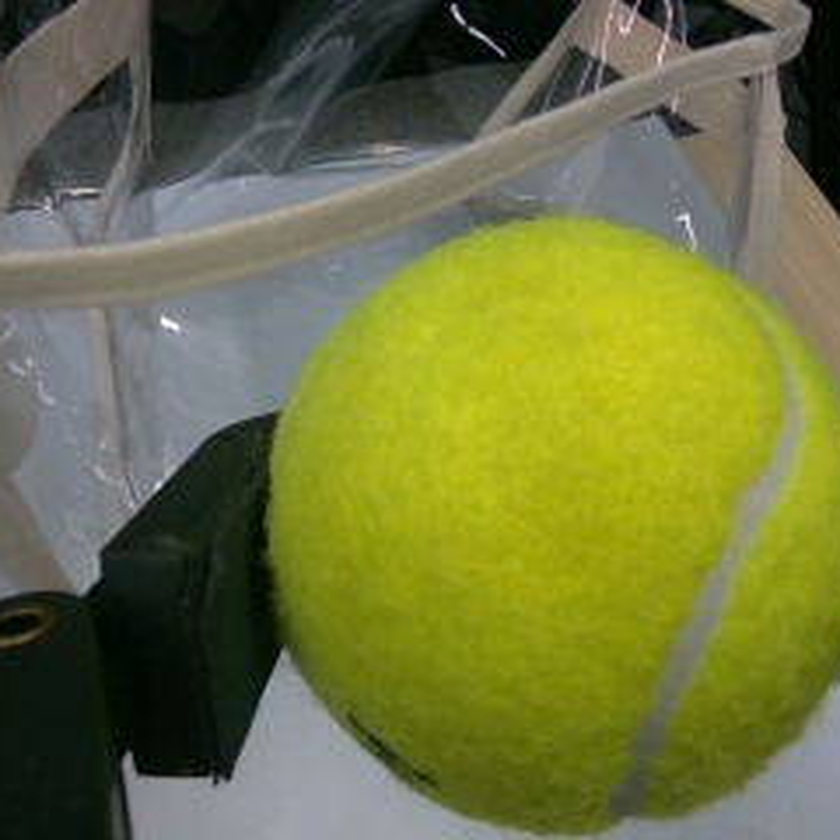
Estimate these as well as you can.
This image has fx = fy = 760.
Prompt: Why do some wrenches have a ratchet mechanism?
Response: It lets you keep turning a fastener without lifting the wrench off and repositioning it after each swing.

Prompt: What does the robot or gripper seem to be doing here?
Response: Moving a ball into or out of a clear bag.

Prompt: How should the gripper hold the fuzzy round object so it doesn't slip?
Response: Squeeze it firmly around its middle.

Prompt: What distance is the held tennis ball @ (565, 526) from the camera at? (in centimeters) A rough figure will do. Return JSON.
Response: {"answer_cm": 5}

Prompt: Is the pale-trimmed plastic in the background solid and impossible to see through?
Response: No, it's clear.

